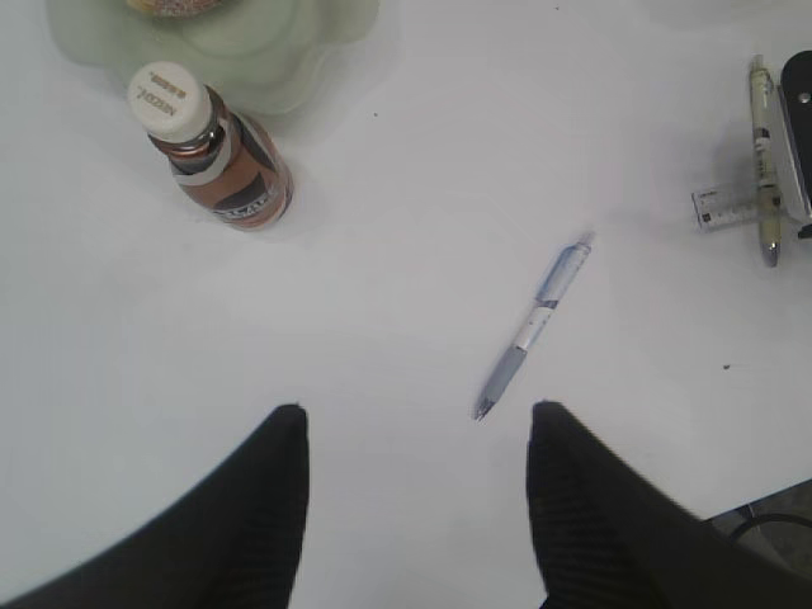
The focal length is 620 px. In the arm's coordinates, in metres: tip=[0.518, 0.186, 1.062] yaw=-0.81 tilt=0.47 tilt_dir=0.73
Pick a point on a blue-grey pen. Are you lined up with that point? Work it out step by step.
Blue-grey pen: pixel (574, 256)
Spot straight below the gripper: (405, 376)
Gap right in the picture ≈ 0.112 m
Gap up in the picture ≈ 0.081 m
Picture right, in the arm's axes = (cos(yaw), sin(yaw)) = (cos(-0.81), sin(-0.81)) = (0.689, -0.724)
Picture up, in the arm's axes = (-sin(yaw), cos(yaw)) = (0.724, 0.689)
Move = gap right · picture right + gap up · picture up = 0.112 · (0.689, -0.724) + 0.081 · (0.724, 0.689) = (0.136, -0.025) m
Goal = tip + move = (0.518, 0.186) + (0.136, -0.025) = (0.654, 0.161) m
Length of the move = √(0.136² + (-0.025)²) = 0.138 m
Lined up (within 0.02 m)? 0.138 ≥ 0.02, so no
